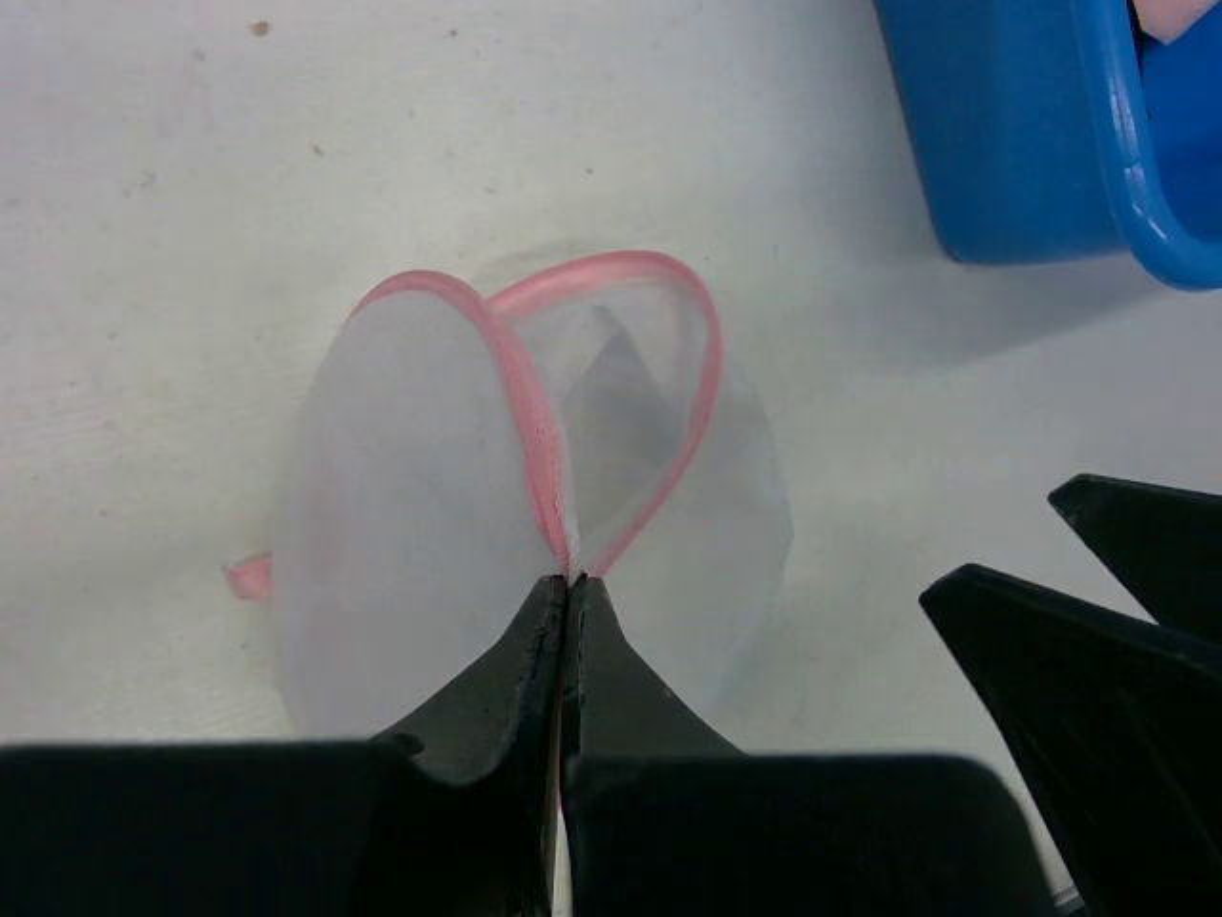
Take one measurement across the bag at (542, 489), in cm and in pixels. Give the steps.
True span ≈ 21.2 cm
Endpoints: (282, 505), (781, 476)
Apparent span = √((781 - 282)² + (505 - 476)²) = 500 px
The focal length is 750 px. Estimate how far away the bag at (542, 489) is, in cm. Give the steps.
Distance = focal length × true span / apparent span = 750 × 21.2 / 500 = 31.8 cm
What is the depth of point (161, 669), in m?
0.27
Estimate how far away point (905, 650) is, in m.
0.37
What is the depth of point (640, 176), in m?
0.32
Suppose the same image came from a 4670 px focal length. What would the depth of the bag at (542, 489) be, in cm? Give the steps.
Distance = focal length × true span / apparent span = 4670 × 21.2 / 500 = 198.0 cm
